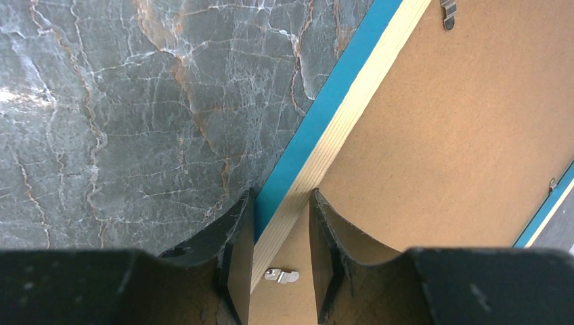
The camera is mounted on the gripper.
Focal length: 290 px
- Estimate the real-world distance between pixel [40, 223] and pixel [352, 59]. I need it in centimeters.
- roughly 15.2 cm
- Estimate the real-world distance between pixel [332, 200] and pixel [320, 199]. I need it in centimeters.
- roughly 4.5 cm
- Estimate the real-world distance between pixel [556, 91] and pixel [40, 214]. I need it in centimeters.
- roughly 35.3 cm
